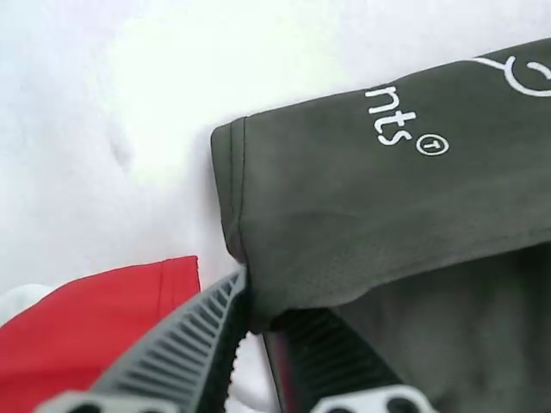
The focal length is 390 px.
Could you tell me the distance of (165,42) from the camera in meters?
0.209

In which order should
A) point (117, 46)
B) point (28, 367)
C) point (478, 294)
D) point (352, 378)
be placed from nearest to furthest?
point (352, 378) < point (28, 367) < point (478, 294) < point (117, 46)

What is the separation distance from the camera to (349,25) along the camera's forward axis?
0.194 meters

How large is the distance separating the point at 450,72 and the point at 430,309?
10.9 cm

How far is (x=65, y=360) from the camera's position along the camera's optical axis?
162 millimetres

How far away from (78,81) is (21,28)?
0.161ft

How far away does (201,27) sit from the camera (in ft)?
0.676

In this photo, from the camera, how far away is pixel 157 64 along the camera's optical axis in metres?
0.210

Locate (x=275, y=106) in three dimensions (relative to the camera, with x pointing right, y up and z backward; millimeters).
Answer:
(-1, 52, -201)

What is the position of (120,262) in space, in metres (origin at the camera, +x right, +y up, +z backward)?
(-0.086, -0.031, -0.215)

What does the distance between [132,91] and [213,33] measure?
54mm

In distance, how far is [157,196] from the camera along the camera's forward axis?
0.694 feet

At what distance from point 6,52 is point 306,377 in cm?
24.9

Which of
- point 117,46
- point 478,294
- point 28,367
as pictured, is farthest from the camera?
point 117,46

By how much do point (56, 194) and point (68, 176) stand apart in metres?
0.012

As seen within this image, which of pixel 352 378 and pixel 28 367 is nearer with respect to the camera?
pixel 352 378

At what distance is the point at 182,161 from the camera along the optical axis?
0.686ft

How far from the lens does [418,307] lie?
0.607ft

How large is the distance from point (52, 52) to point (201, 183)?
0.115 meters

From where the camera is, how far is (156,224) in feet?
0.695

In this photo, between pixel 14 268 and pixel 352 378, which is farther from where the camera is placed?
pixel 14 268

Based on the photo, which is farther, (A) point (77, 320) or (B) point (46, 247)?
(B) point (46, 247)

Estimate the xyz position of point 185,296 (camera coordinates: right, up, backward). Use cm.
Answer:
(-4.3, -4.2, -18.4)
